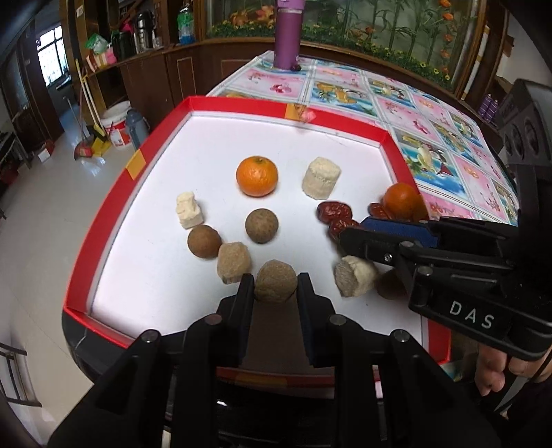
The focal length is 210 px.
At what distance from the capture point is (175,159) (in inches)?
7.36

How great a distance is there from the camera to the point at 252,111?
229 mm

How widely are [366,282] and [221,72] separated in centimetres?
147.3

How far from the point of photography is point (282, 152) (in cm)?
20.6

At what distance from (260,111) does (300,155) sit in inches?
3.21

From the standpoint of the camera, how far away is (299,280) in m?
0.112

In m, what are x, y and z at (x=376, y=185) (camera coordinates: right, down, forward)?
(0.106, -0.042, 0.196)

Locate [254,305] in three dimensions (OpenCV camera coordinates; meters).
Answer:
(-0.012, 0.048, 0.125)

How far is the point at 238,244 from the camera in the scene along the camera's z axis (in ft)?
0.427

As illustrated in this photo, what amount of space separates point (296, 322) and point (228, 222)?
85mm

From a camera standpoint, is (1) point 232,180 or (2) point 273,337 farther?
(1) point 232,180

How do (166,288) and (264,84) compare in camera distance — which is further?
(264,84)

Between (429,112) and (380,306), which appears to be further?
(429,112)

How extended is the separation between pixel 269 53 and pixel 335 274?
25.96 inches

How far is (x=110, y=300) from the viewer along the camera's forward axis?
0.112 m

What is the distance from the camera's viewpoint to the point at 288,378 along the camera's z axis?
0.288 feet

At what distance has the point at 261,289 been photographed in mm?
111

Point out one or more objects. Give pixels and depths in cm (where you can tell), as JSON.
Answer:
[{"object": "broom", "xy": [99, 130]}, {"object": "purple bottle", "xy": [288, 34]}, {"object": "red-rimmed white tray", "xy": [241, 103], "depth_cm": 22.2}, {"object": "rough tan ball", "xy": [276, 281], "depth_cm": 11.3}]
